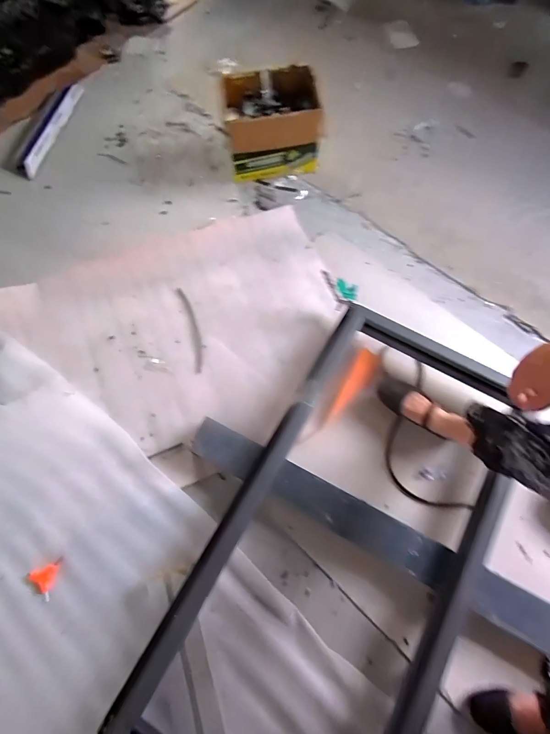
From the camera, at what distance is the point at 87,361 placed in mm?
1105

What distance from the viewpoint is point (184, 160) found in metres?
1.418

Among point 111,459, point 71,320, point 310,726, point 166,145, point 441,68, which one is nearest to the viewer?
point 310,726

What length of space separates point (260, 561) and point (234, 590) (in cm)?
8.8

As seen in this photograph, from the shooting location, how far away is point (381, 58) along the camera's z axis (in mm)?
1666

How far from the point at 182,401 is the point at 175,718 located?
0.733 m

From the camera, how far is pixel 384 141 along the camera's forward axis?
1493 mm

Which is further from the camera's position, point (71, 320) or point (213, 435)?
point (71, 320)

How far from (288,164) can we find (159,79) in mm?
827

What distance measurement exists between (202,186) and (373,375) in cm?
100.1

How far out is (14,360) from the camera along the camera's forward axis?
109.3 centimetres

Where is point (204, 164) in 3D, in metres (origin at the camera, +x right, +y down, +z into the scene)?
(-0.284, -0.817, 1.434)

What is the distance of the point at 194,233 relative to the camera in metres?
1.232

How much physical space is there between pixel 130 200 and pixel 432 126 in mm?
1269

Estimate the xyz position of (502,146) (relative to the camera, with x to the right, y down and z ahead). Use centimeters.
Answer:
(91.5, -89.0, 143.4)

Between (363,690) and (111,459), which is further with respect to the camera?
(111,459)

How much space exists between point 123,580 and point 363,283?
109.9cm

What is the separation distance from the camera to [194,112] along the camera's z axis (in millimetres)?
1544

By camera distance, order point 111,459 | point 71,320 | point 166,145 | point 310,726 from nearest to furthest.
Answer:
point 310,726, point 111,459, point 71,320, point 166,145

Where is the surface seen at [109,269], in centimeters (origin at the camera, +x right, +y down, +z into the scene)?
(-56.1, -32.9, 120.9)

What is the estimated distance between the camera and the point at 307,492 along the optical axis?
2.891 ft

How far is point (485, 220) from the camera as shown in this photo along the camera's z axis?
1.312m

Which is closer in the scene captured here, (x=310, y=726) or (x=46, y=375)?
(x=310, y=726)
